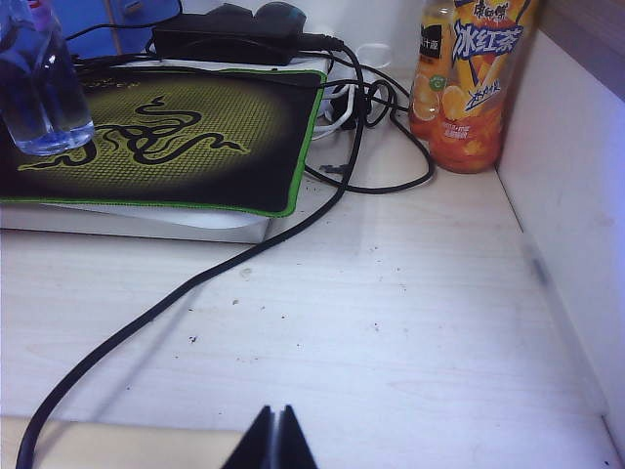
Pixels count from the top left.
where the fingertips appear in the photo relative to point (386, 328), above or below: Below
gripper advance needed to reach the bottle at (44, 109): 24.4 centimetres
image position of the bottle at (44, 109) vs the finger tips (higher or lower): Higher
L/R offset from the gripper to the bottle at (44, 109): Left by 18.7 centimetres
